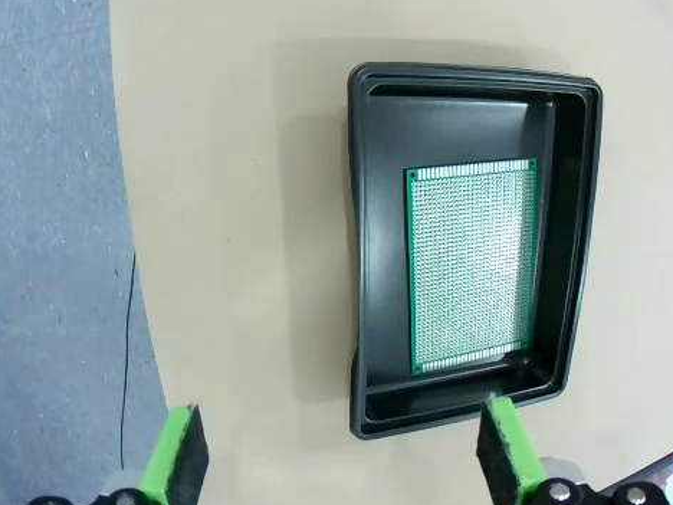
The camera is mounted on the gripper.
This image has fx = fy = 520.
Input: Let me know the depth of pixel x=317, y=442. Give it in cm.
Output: 29.4 centimetres
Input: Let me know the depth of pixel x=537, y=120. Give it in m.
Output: 0.269 metres
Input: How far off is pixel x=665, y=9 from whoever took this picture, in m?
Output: 0.276 metres
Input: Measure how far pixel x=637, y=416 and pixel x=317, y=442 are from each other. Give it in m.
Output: 0.284 metres
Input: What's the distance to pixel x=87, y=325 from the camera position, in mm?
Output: 1120 millimetres
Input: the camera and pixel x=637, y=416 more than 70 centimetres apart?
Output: no
